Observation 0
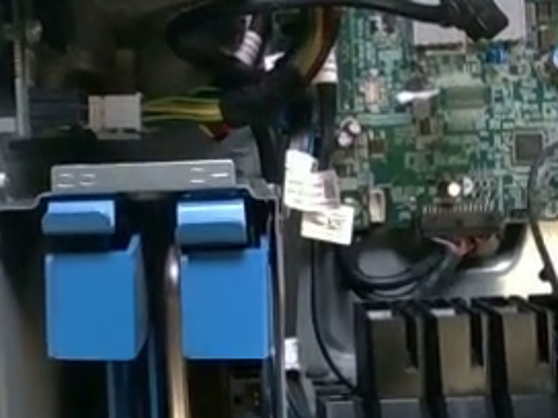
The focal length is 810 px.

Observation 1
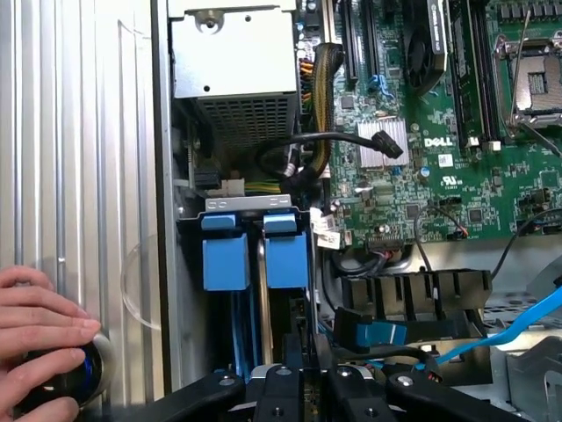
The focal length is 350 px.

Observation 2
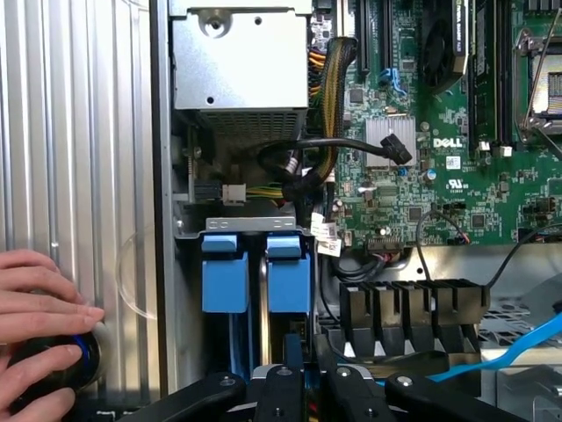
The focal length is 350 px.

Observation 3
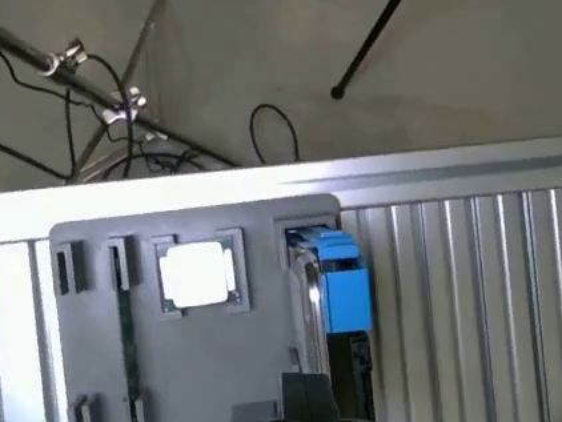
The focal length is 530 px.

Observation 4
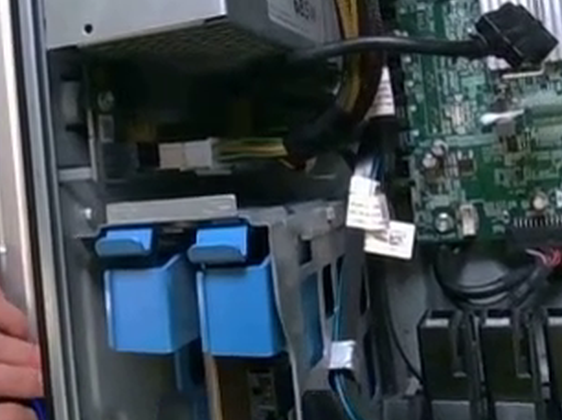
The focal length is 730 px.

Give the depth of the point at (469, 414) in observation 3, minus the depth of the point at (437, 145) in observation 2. 3.1 in
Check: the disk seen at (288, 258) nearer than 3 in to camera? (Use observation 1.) no
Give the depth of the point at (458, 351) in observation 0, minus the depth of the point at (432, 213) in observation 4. -2.8 in
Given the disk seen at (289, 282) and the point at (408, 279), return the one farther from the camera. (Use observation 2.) the point at (408, 279)
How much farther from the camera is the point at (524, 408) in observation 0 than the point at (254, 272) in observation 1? 2.9 in
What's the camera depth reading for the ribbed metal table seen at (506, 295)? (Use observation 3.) 15.4 in
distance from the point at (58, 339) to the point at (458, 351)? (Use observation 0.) 5.2 in
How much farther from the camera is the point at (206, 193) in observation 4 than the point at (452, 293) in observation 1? 2.2 in
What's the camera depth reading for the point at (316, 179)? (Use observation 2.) 9.4 in
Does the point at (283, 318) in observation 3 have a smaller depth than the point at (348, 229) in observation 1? no
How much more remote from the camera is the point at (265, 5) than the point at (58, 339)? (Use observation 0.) 2.1 in
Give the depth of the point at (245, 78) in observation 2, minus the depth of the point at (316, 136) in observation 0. -4.8 in
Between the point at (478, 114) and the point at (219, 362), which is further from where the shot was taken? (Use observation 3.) the point at (478, 114)
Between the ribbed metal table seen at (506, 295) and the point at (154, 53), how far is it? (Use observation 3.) 40.1 in
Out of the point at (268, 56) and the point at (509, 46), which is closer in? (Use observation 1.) the point at (268, 56)
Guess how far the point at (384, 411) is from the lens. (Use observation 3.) 15.3 in
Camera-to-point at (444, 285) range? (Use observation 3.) 15.3 in
